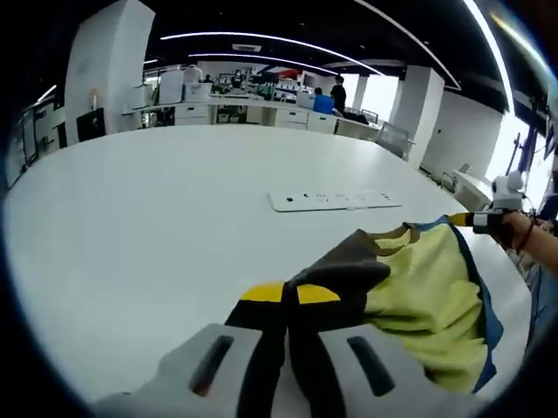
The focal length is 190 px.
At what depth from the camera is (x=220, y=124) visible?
2.256 ft

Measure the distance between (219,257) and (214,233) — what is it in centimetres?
3.8

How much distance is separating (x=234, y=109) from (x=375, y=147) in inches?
162.21

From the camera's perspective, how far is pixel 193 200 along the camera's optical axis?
26.2 centimetres

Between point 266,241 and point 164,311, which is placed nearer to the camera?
point 164,311

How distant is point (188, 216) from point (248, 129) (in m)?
0.538

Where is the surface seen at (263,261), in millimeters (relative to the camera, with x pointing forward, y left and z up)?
(198, 26, -63)

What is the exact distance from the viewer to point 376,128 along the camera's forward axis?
2.394 m

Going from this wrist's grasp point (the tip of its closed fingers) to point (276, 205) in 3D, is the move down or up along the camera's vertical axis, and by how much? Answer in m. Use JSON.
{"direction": "up", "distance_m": 0.051}

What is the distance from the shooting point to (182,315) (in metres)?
0.125

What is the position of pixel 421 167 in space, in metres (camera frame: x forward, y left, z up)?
(4.020, -3.704, 1.038)

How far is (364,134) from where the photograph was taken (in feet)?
9.022

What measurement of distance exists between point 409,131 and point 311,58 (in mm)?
4478

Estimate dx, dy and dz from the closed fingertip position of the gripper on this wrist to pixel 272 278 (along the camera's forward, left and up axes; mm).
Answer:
(57, 13, -26)

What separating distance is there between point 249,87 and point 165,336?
598.4 centimetres

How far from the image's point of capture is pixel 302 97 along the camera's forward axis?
2.412 m

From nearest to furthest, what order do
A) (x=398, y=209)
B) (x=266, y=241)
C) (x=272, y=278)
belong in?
(x=272, y=278) → (x=266, y=241) → (x=398, y=209)

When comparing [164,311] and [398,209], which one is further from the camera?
[398,209]

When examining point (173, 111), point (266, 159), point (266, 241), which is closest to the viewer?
point (266, 241)

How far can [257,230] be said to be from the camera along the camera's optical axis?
236 mm

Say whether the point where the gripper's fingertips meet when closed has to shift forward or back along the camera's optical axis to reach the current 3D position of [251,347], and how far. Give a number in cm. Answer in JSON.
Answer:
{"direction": "back", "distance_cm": 7.4}

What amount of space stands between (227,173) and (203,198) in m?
0.094

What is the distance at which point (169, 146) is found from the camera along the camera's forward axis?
43.6cm

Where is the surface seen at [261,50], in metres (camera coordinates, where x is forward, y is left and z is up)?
(4.475, 0.878, 5.143)

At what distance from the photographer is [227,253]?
196 millimetres

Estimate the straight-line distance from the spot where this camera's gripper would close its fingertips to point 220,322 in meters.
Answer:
0.078

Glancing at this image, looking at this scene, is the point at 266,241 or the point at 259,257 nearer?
the point at 259,257
